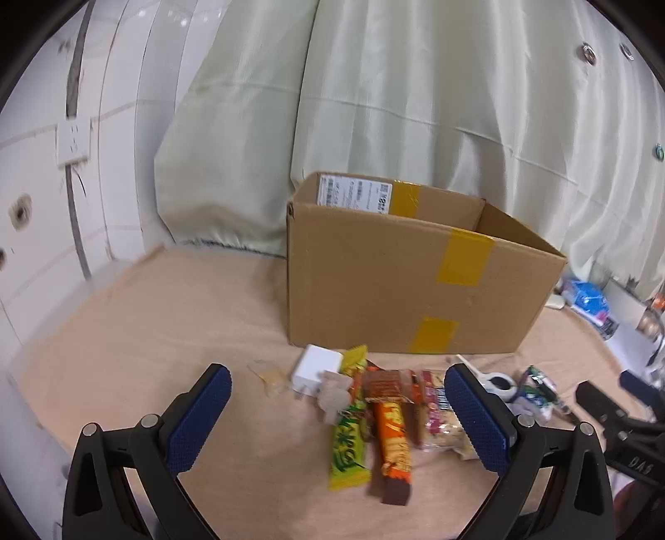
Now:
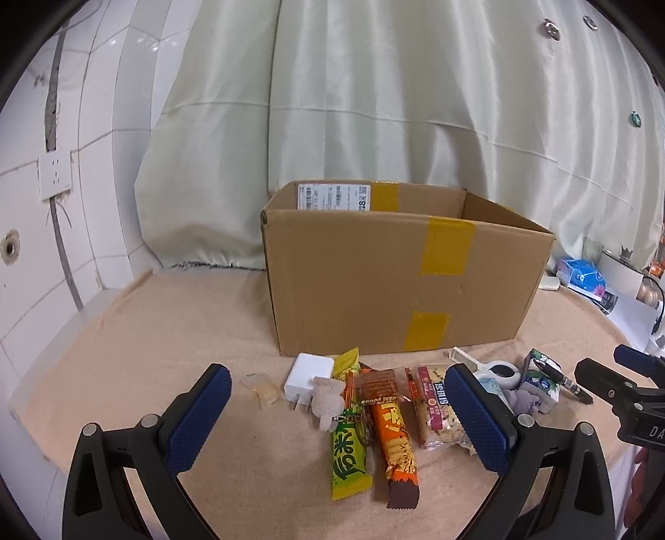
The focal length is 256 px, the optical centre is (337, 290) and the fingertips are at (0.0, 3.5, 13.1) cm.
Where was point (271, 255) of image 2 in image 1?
[293, 247]
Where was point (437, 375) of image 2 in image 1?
[439, 380]
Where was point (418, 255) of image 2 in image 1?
[436, 263]
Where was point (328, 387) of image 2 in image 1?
[337, 382]
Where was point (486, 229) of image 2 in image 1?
[504, 246]
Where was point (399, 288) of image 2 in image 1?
[413, 292]
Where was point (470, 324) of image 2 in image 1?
[475, 333]
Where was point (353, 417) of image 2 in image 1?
[357, 413]
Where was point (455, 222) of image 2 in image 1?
[475, 235]
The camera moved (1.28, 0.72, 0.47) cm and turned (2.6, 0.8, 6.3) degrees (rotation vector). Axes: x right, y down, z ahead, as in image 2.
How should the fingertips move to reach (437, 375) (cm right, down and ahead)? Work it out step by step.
Match in image 1: (439, 380)
Lens distortion: too large to triangulate
Depth by eye: about 21.5 cm
Right of the camera: about 9.2 cm
Down from the camera: about 7.8 cm
From the fingertips = (right, down, depth) - fingertips = (9.2, 7.8, 21.5) - (0.0, 3.5, 13.1) = (9.2, 4.3, 8.4) cm
Between the fingers? no
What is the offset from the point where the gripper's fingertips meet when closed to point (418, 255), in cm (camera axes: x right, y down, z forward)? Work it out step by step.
Match in image 1: (436, 263)
Lens distortion: too large to triangulate
Depth by eye: about 22.4 cm
Right of the camera: about 7.4 cm
Down from the camera: about -3.2 cm
From the fingertips = (right, down, depth) - fingertips = (7.4, -3.2, 22.4) - (0.0, 3.5, 13.1) = (7.4, -6.7, 9.3) cm
Between the fingers? no
